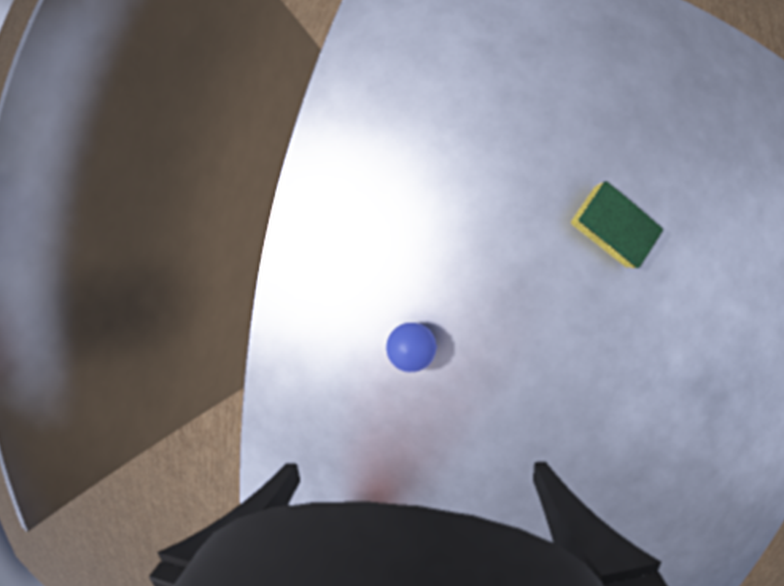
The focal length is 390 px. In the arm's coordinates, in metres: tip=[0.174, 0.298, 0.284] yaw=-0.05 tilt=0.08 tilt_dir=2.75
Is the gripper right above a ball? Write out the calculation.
Ball: pixel (411, 346)
Where the gripper would land: (456, 312)
Gap right in the picture ≈ -0.046 m
Gap up in the picture ≈ -0.027 m
Picture right, in the arm's axes = (cos(yaw), sin(yaw)) = (cos(-0.05), sin(-0.05)) = (0.999, -0.050)
Picture up, in the arm's axes = (-sin(yaw), cos(yaw)) = (0.050, 0.999)
Move = gap right × picture right + gap up × picture up = -0.046 × (0.999, -0.050) + (-0.027) × (0.050, 0.999) = (-0.047, -0.025) m
New position = tip + move = (0.174, 0.298) + (-0.047, -0.025) = (0.127, 0.273) m
Length of the move = √((-0.047)² + (-0.025)²) = 0.053 m
Lined up (within 0.02 m)? 0.053 ≥ 0.02, so no
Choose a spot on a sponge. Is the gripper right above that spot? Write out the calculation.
Sponge: pixel (617, 226)
Where the gripper would land: (456, 312)
Gap right in the picture ≈ 0.179 m
Gap up in the picture ≈ 0.097 m
Picture right, in the arm's axes = (cos(yaw), sin(yaw)) = (cos(-0.05), sin(-0.05)) = (0.999, -0.050)
Picture up, in the arm's axes = (-sin(yaw), cos(yaw)) = (0.050, 0.999)
Move = gap right × picture right + gap up × picture up = 0.179 × (0.999, -0.050) + 0.097 × (0.050, 0.999) = (0.184, 0.088) m
New position = tip + move = (0.174, 0.298) + (0.184, 0.088) = (0.358, 0.386) m
Length of the move = √(0.184² + 0.088²) = 0.204 m
Lined up (within 0.02 m)? 0.204 ≥ 0.02, so no
